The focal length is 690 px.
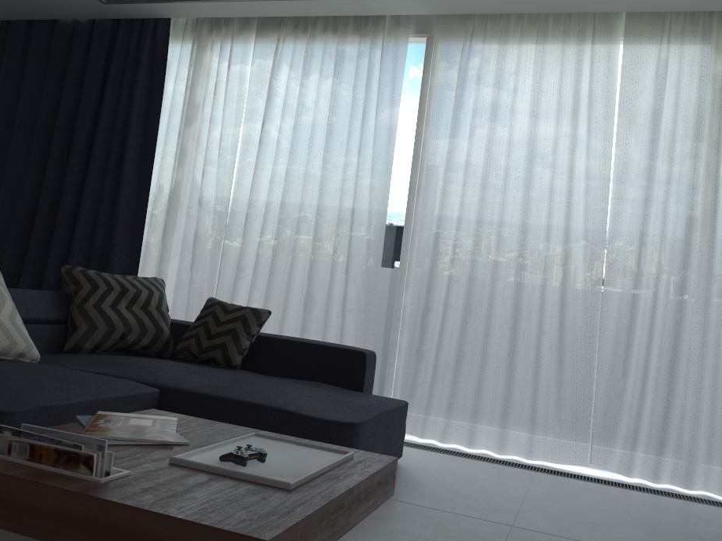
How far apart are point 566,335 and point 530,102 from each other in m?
1.35

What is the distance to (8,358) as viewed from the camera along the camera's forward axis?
2.94 m

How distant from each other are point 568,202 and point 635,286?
58 cm

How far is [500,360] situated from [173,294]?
7.24ft

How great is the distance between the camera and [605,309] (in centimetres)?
378

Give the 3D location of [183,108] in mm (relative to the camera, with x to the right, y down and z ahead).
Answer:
(-1235, -1125, 4775)

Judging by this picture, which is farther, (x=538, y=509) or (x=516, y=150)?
(x=516, y=150)

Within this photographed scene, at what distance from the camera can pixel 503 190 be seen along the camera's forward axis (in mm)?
3997

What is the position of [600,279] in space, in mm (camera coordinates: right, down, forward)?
(1315, 51, 3799)

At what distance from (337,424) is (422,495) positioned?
0.51 m

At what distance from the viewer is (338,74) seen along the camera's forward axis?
4.42 metres

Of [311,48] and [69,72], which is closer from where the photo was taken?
[311,48]

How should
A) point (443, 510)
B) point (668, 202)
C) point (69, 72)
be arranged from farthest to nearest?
1. point (69, 72)
2. point (668, 202)
3. point (443, 510)

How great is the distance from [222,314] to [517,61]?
2.24 meters

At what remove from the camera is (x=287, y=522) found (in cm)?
130

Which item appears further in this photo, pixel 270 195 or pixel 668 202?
pixel 270 195

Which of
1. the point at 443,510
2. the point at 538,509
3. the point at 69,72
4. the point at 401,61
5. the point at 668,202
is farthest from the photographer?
the point at 69,72

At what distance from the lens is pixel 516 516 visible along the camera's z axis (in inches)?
110

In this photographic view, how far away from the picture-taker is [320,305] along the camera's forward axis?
441cm

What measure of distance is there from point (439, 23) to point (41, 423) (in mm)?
3179

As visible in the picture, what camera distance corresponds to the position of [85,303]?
3607mm

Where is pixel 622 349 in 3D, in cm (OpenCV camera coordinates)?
(140, 42, 372)

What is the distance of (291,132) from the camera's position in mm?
4592
